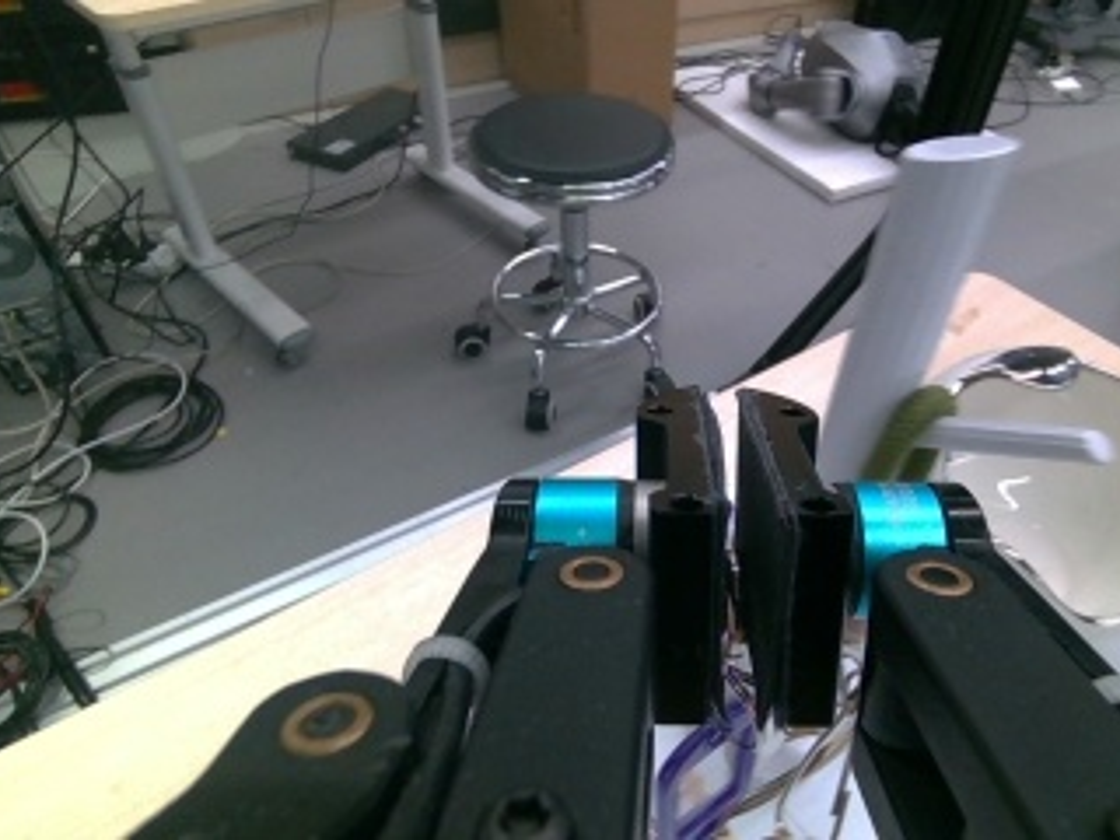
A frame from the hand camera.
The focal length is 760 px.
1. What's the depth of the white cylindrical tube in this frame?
0.143 m
